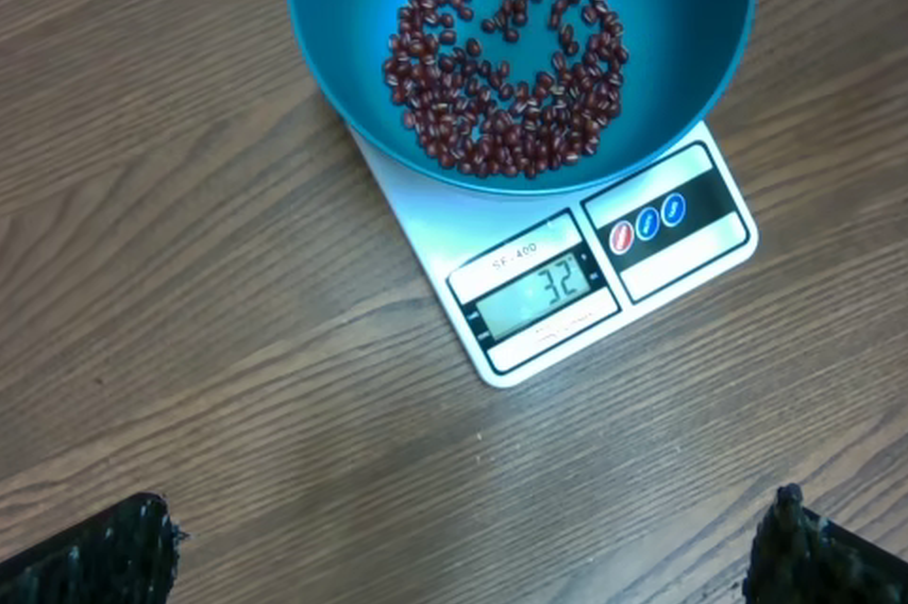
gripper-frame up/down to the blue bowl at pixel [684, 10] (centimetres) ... up 7.5
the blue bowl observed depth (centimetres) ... 25.7
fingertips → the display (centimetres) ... 20.5
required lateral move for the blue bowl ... right
